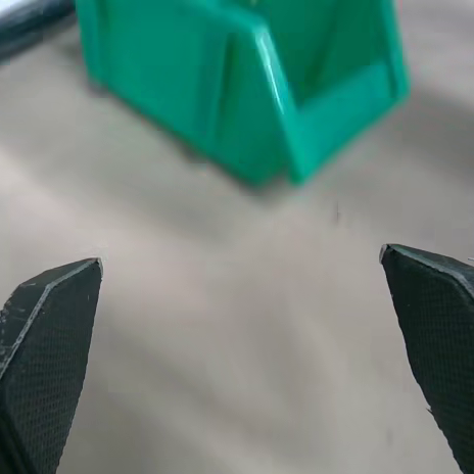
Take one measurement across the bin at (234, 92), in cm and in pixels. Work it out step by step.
Real span ~ 15.7 cm
Opposite edges: (111, 92), (407, 92)
Span in pixels = 407 - 111 = 296 px
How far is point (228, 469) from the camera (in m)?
0.12
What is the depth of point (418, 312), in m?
0.08
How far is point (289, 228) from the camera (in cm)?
19.7
